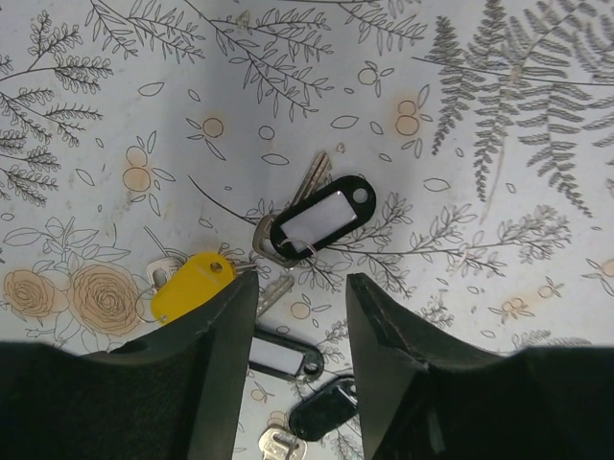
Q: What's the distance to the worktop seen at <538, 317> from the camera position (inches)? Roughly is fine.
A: 6 inches.
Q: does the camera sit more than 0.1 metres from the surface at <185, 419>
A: No.
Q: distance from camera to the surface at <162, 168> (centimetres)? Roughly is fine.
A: 16 centimetres.
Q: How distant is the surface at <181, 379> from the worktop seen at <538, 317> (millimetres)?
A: 159 millimetres.
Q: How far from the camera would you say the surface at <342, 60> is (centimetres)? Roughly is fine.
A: 14 centimetres.
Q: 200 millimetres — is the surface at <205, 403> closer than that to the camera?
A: Yes.
